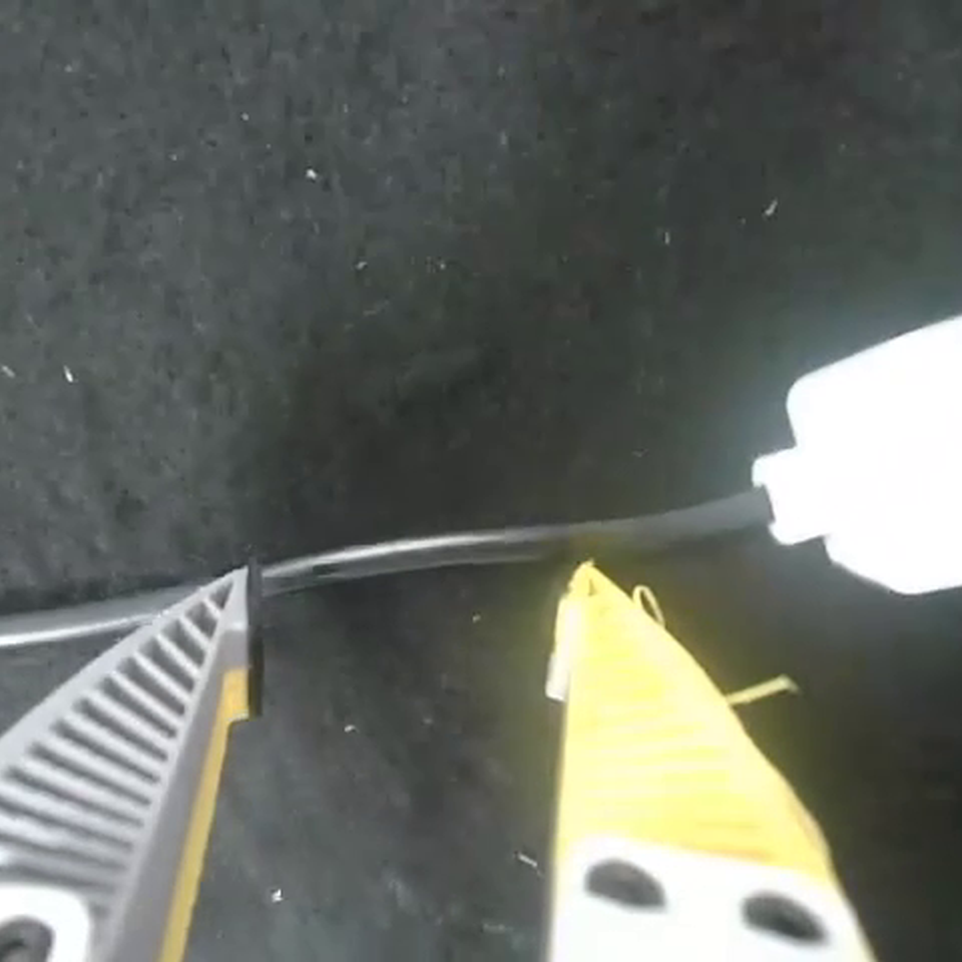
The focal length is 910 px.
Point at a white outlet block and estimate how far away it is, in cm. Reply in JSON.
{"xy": [908, 471], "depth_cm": 10.8}
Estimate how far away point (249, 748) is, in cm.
13.7
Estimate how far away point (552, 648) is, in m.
0.132
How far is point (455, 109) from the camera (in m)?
0.128
